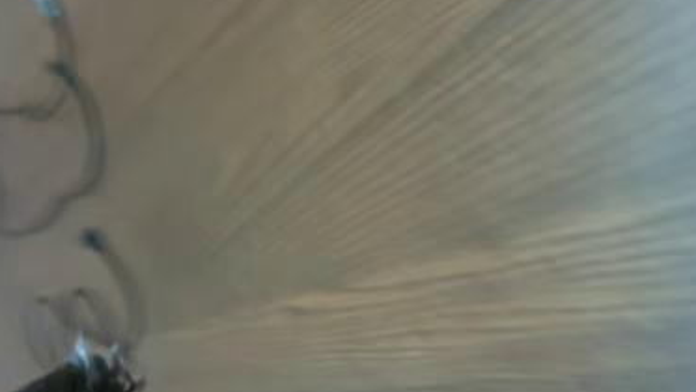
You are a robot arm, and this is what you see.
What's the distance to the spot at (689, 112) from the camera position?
Approx. 22.9 centimeters.
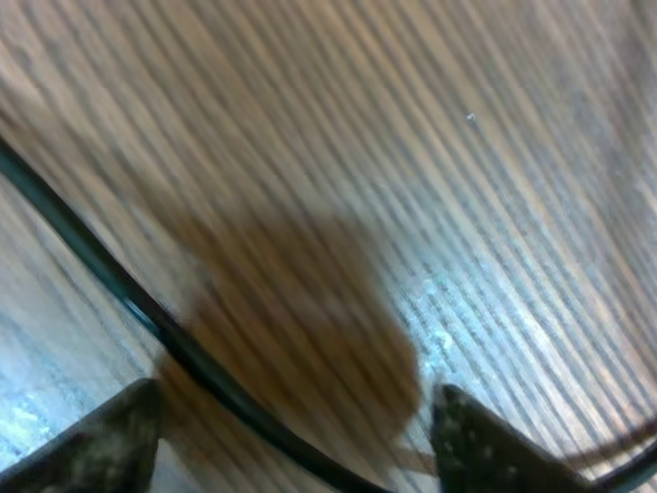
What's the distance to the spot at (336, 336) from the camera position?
Approx. 10.5 centimeters.
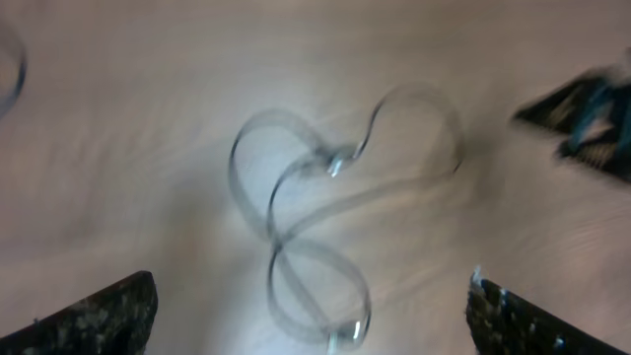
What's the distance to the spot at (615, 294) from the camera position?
Approx. 59.9 centimeters.
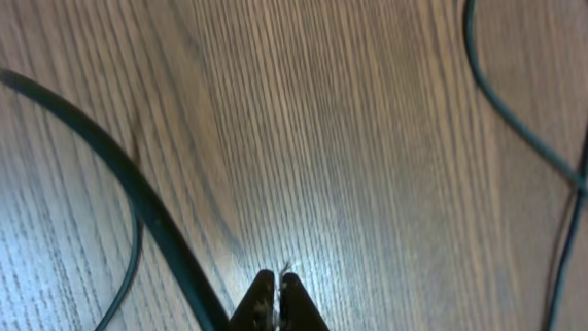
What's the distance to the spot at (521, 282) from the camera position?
Approx. 21.8 centimeters.
